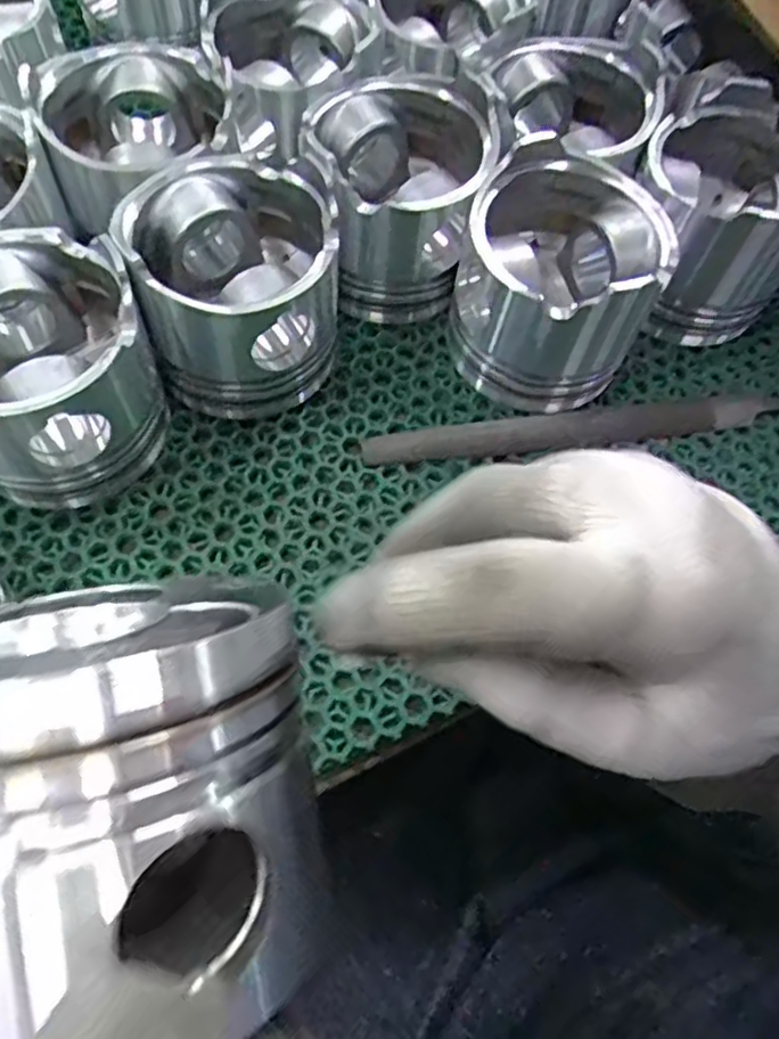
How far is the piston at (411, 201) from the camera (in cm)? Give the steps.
Edges: (389, 77), (389, 324)
Real size ≈ 12.5 cm
Apparent size = 324 - 77 = 247 px
Focal length ≈ 750 px
Depth = focal length · real size / apparent size = 750 · 12.5 / 247 = 38.0 cm
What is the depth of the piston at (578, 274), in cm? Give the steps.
Edges: (615, 168), (484, 396)
Real size ≈ 12.5 cm
Apparent size = √((615 - 484)² + (396 - 168)²) = 263 px
Depth = focal length · real size / apparent size = 750 · 12.5 / 263 = 35.6 cm
